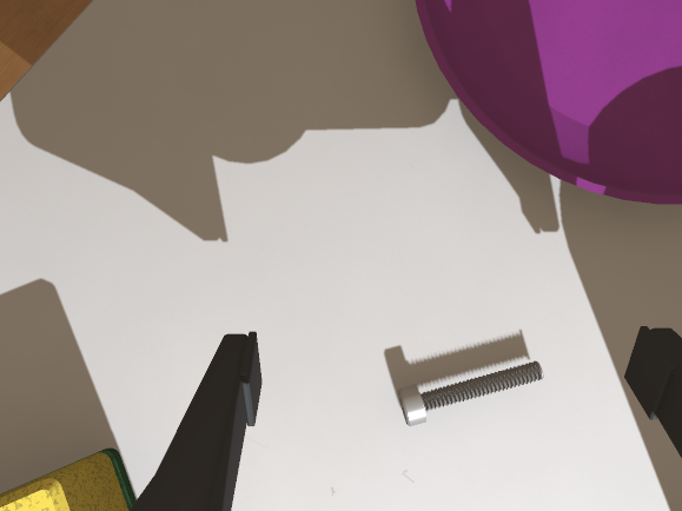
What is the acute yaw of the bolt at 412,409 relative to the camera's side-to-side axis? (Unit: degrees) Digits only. 15
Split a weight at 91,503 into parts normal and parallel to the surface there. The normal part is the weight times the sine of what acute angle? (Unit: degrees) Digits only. 0
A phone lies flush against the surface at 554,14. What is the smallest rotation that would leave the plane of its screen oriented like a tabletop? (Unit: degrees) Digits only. 0
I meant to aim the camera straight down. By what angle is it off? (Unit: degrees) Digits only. 8
